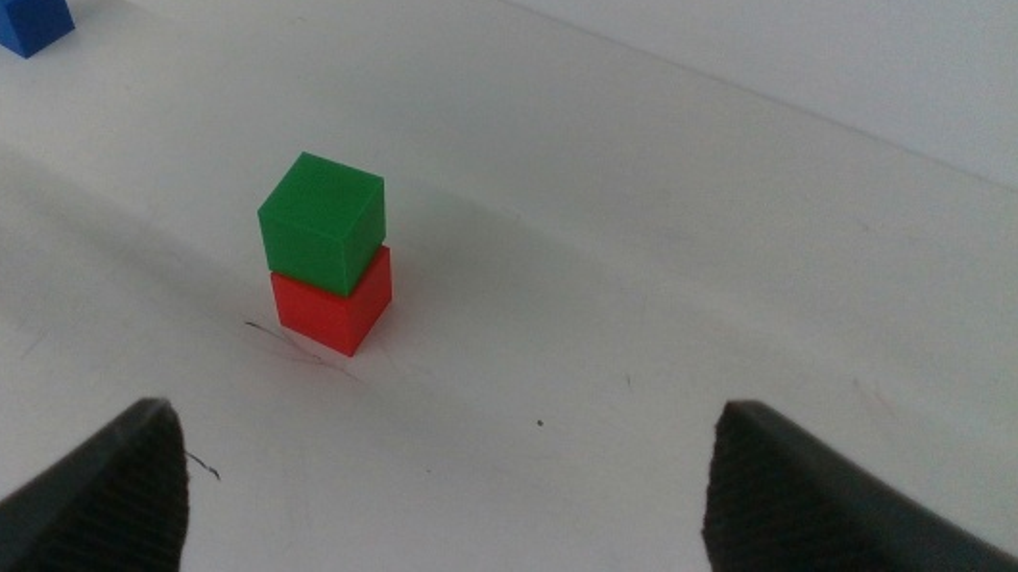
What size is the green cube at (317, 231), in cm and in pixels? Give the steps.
True span: about 6.7 cm
Endpoints: (301, 279), (342, 165)
Apparent span = sqrt((342 - 301)^2 + (279 - 165)^2) = 121 px
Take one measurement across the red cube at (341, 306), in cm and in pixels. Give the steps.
True span: about 6.8 cm
Endpoints: (280, 322), (390, 295)
Apparent span = sqrt((390 - 280)^2 + (322 - 295)^2) = 113 px
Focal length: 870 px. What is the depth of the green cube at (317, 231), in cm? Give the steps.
Depth = focal length * true span / apparent span = 870 * 6.7 / 121 = 48.2 cm
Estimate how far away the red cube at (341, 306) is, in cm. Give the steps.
Depth = focal length * true span / apparent span = 870 * 6.8 / 113 = 52.4 cm
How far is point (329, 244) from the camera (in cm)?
44.6
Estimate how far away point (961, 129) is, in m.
0.603
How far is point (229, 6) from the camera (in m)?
0.723
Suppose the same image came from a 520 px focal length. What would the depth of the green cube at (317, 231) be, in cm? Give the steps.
Depth = focal length * true span / apparent span = 520 * 6.7 / 121 = 28.8 cm
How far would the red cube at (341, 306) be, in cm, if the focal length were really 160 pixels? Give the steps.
Depth = focal length * true span / apparent span = 160 * 6.8 / 113 = 9.6 cm
